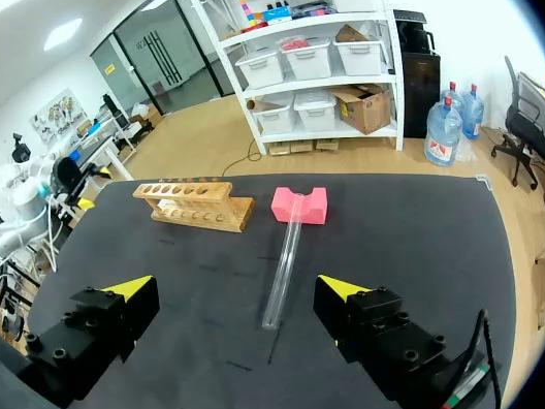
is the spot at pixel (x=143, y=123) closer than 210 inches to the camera yep
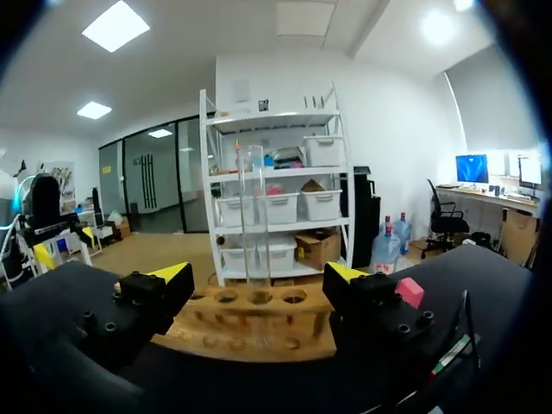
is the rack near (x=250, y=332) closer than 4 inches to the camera nope
